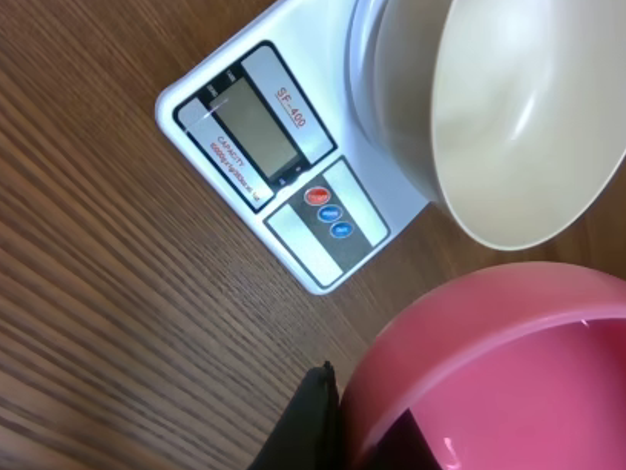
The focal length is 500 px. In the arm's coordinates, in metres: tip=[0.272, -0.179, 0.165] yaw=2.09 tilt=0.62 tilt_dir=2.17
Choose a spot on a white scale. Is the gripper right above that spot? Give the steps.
White scale: at (264, 114)
Spot straight below the gripper: (126, 166)
Error right in the image ≈ 0.060 m
Error up in the image ≈ 0.021 m
Image right, in the arm's axes = (cos(yaw), sin(yaw)) = (cos(2.09), sin(2.09)) = (-0.496, 0.868)
Image up, in the arm's axes = (-sin(yaw), cos(yaw)) = (-0.868, -0.496)
Move = error right * image right + error up * image up = 0.060 * (-0.496, 0.868) + 0.021 * (-0.868, -0.496) = (-0.048, 0.042) m
Goal = tip + move = (0.272, -0.179) + (-0.048, 0.042) = (0.224, -0.137) m
Length of the move = sqrt((-0.048)^2 + 0.042^2) = 0.064 m
Lined up (within 0.02 m)? 0.064 >= 0.02, so no
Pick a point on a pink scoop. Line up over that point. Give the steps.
Pink scoop: at (577, 390)
Spot straight below the gripper: (126, 166)
Error right in the image ≈ 0.044 m
Error up in the image ≈ -0.006 m
Image right, in the arm's axes = (cos(yaw), sin(yaw)) = (cos(2.09), sin(2.09)) = (-0.496, 0.868)
Image up, in the arm's axes = (-sin(yaw), cos(yaw)) = (-0.868, -0.496)
Move = error right * image right + error up * image up = 0.044 * (-0.496, 0.868) + (-0.006) * (-0.868, -0.496) = (-0.017, 0.041) m
Goal = tip + move = (0.272, -0.179) + (-0.017, 0.041) = (0.255, -0.138) m
Length of the move = sqrt((-0.017)^2 + 0.041^2) = 0.044 m
Already lined up (within 0.02 m)? 0.044 >= 0.02, so no
